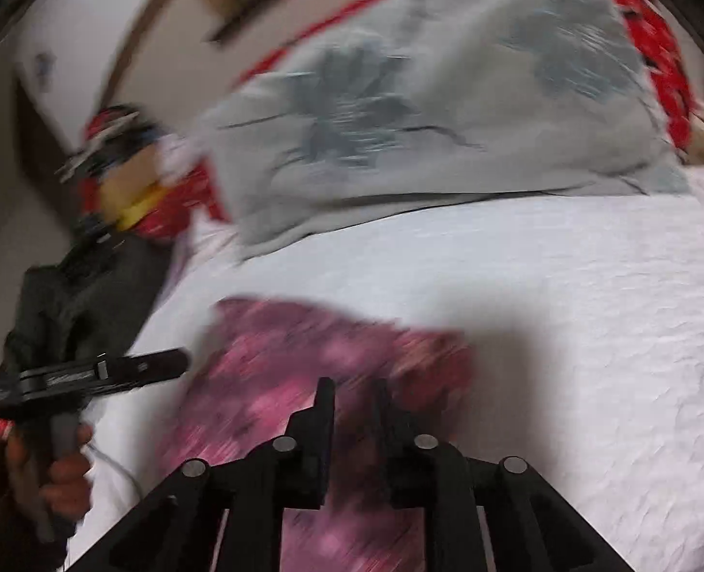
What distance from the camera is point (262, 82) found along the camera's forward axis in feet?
1.072

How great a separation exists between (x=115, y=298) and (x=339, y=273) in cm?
59.5

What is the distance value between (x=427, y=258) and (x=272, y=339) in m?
0.152

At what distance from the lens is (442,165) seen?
27.1 cm

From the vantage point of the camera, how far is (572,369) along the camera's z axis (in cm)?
13.6

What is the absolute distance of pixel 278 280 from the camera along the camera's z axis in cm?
37.0

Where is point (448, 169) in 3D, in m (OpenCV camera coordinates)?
(0.096, -0.117, 0.271)

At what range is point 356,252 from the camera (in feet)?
1.071

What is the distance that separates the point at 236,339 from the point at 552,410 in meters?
0.230

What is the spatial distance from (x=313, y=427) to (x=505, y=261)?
20.0 cm

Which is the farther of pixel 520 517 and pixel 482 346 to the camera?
pixel 482 346

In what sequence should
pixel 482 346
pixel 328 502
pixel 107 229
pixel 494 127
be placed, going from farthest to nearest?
pixel 107 229
pixel 494 127
pixel 482 346
pixel 328 502

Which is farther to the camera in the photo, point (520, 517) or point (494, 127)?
point (494, 127)

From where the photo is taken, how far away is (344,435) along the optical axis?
141 mm

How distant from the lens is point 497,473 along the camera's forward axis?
6.2cm

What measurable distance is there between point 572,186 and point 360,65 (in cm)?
25.1

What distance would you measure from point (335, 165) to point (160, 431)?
0.378 metres

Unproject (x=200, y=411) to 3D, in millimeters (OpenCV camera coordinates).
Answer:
(-119, 96, 196)

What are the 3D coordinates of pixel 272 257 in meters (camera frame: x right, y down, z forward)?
(-0.118, -0.043, 0.432)

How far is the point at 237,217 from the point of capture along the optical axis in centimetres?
44.5

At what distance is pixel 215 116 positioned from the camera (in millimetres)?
383

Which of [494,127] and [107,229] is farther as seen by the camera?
[107,229]

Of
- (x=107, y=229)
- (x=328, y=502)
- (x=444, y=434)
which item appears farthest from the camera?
(x=107, y=229)
